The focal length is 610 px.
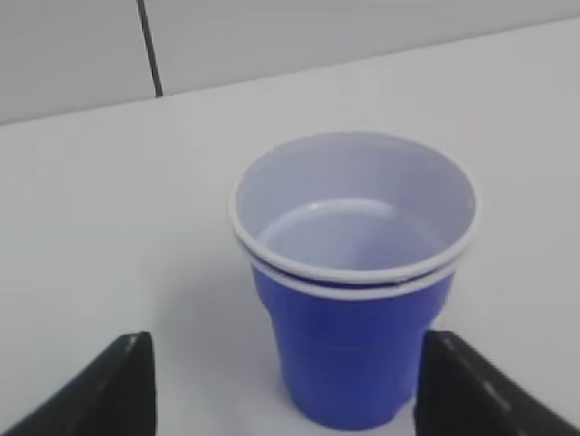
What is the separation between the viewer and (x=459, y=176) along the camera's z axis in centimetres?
18.6

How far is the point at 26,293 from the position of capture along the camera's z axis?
0.258 m

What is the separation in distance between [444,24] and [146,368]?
1.310 feet

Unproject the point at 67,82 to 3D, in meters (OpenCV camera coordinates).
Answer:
(-0.141, -0.086, 0.387)

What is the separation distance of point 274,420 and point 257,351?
0.097ft

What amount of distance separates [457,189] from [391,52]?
0.927 feet

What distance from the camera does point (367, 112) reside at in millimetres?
367

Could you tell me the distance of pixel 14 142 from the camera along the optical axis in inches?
14.39

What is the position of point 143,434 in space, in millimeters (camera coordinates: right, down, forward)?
(-26, 38, 109)

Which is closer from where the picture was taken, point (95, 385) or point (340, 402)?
point (95, 385)

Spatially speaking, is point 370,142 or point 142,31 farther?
point 142,31

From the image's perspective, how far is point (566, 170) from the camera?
0.308 m

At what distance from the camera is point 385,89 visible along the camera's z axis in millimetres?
392

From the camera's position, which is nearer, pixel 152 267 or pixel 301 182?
pixel 301 182

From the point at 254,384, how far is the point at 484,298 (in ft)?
0.315

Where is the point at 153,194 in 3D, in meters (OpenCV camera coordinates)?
(-0.070, -0.012, 0.313)

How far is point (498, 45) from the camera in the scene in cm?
43.5

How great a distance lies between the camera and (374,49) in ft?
1.445

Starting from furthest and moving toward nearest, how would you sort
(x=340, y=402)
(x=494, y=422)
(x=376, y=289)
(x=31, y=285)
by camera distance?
(x=31, y=285) → (x=340, y=402) → (x=376, y=289) → (x=494, y=422)

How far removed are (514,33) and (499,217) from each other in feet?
0.746

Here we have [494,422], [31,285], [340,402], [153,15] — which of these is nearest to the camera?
[494,422]

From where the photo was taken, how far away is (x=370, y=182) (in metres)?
0.207

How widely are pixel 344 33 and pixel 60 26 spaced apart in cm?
18.6
